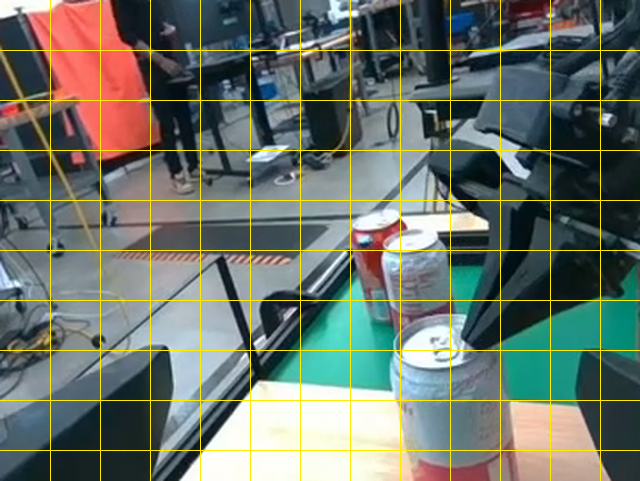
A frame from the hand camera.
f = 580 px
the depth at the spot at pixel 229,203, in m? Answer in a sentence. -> The range from the camera to the spot at pixel 229,203 is 4.23 m.
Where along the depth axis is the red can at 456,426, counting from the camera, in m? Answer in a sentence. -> The red can at 456,426 lies at roughly 0.31 m from the camera.
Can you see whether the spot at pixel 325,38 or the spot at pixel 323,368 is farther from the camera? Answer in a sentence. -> In terms of distance to the camera, between the spot at pixel 325,38 and the spot at pixel 323,368 the larger belongs to the spot at pixel 325,38.
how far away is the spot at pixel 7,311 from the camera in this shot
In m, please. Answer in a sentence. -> The spot at pixel 7,311 appears at a camera distance of 3.30 m.
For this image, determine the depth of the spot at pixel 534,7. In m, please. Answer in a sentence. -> From the lens, the spot at pixel 534,7 is about 5.00 m away.
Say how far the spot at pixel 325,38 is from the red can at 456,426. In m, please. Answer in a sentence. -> The distance separating the spot at pixel 325,38 and the red can at 456,426 is roughly 4.89 m.
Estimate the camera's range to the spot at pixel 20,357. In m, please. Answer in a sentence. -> The camera is separated from the spot at pixel 20,357 by 2.77 m.
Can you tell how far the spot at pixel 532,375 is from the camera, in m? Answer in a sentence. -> From the look of it, the spot at pixel 532,375 is 0.53 m from the camera.
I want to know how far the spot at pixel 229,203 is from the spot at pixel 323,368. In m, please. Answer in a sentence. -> distance from the spot at pixel 229,203 to the spot at pixel 323,368 is roughly 3.70 m
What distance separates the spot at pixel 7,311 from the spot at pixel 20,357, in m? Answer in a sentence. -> The distance separating the spot at pixel 7,311 and the spot at pixel 20,357 is roughly 0.66 m.
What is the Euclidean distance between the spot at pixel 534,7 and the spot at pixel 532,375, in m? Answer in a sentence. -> The vector from the spot at pixel 534,7 to the spot at pixel 532,375 has a length of 5.21 m.
